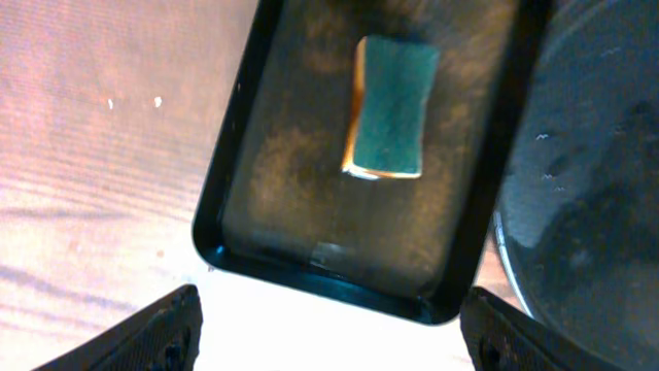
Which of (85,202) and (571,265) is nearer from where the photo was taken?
(85,202)

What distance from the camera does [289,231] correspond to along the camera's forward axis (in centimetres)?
24.7

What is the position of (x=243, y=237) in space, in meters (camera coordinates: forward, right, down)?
(0.244, -0.065, 0.038)

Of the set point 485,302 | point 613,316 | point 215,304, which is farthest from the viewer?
point 613,316

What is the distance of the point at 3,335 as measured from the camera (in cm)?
24.0

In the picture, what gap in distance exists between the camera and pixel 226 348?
0.823 feet

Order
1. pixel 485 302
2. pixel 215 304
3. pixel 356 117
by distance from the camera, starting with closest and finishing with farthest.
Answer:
pixel 485 302 → pixel 356 117 → pixel 215 304

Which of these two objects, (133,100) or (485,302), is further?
(133,100)

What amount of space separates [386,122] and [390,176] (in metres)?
0.040

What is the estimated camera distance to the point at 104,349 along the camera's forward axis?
6.0cm

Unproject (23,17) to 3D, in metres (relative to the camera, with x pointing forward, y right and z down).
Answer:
(0.234, -0.219, -0.119)

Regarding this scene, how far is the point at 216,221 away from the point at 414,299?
0.158m

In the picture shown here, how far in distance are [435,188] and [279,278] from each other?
0.432ft

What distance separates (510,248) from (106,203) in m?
0.307

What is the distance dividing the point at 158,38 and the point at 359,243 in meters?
0.211

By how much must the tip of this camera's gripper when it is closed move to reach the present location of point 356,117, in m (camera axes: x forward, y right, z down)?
(0.132, 0.017, -0.080)

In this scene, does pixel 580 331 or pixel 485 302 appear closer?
pixel 485 302

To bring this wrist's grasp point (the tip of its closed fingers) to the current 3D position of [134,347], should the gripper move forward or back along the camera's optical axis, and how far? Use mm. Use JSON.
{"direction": "back", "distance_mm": 29}

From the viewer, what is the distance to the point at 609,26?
26.0 centimetres

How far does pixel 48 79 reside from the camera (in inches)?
9.32

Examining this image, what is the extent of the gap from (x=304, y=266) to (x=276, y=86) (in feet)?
0.439

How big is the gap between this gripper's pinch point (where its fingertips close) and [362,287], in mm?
165

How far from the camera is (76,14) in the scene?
0.776ft

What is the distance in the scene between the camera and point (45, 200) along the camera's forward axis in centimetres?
23.9

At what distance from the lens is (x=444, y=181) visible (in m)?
0.254

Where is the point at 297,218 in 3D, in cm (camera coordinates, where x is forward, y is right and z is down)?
(24.8, -2.7, 2.4)

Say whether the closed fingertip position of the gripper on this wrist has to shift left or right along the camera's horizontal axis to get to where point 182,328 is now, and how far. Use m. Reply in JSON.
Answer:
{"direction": "left", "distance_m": 0.038}
